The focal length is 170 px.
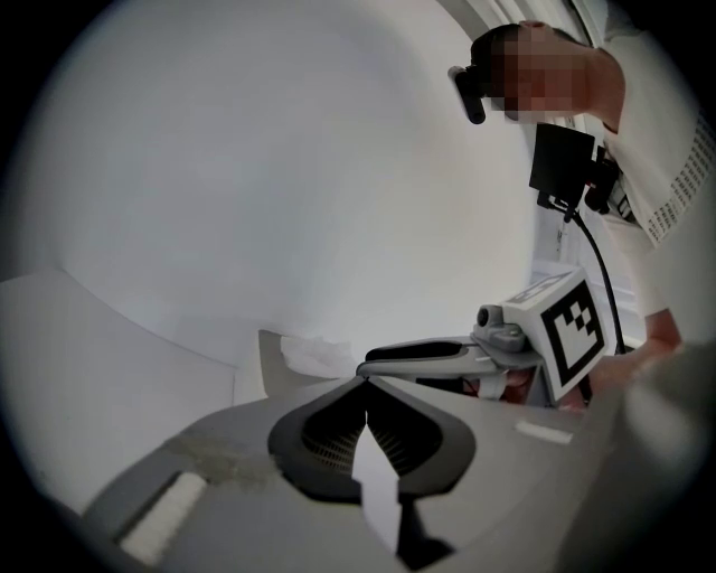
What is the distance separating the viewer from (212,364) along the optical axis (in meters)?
0.18

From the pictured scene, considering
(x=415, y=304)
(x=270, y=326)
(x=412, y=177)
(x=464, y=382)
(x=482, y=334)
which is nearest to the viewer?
(x=464, y=382)

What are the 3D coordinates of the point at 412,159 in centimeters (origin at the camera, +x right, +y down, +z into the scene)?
(10.0, -25.3, 27.7)

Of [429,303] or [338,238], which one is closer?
[338,238]

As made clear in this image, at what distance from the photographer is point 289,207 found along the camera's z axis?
0.20 m

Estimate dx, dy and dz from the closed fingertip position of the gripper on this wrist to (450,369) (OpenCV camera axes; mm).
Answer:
(55, 5, -5)

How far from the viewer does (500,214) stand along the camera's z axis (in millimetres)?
507

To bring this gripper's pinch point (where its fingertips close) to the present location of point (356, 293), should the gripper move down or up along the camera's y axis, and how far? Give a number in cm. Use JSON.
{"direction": "up", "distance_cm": 4.4}

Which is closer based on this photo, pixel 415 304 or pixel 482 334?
pixel 482 334

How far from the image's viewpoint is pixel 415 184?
29.3 centimetres

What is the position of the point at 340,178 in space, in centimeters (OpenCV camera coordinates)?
(-3.0, -16.0, 22.0)

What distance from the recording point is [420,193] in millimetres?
304

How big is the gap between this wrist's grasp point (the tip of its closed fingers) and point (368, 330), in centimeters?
20.2

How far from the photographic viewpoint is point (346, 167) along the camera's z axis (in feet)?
0.72

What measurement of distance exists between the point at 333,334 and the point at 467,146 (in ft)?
2.01

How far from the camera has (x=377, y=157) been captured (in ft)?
0.79

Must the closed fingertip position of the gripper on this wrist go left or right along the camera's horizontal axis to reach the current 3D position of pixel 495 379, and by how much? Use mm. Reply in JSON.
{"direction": "right", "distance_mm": 89}

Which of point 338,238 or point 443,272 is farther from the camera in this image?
point 443,272

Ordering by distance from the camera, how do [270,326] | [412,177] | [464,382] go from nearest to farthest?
[464,382]
[270,326]
[412,177]

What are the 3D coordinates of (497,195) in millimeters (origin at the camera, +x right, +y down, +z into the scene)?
(505, -346, 479)

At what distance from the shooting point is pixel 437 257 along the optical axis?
0.37 metres

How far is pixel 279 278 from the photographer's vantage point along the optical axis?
209 mm

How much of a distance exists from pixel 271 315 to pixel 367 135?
317 millimetres

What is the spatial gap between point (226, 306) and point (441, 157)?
50.6 centimetres

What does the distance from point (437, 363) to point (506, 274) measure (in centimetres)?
78.6

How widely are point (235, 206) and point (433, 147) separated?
407 millimetres

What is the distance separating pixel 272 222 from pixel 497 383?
10.84 inches
